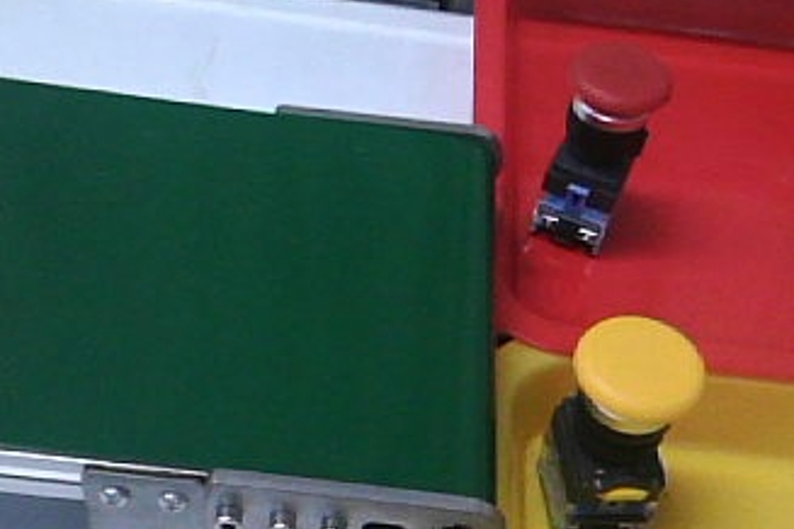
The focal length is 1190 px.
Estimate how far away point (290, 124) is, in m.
0.409
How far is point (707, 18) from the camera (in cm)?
57.2
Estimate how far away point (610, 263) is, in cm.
47.9
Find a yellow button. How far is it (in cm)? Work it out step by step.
Pixel: (637, 365)
Endpoints: (593, 326), (680, 414)
Size in the image = √((680 − 593)² + (414 − 326)²) = 124 px
Actual size ≈ 3.6 cm
Distance from the camera = focal length × actual size ÷ size in the image = 1190 × 3.6 ÷ 124 = 34.5 cm
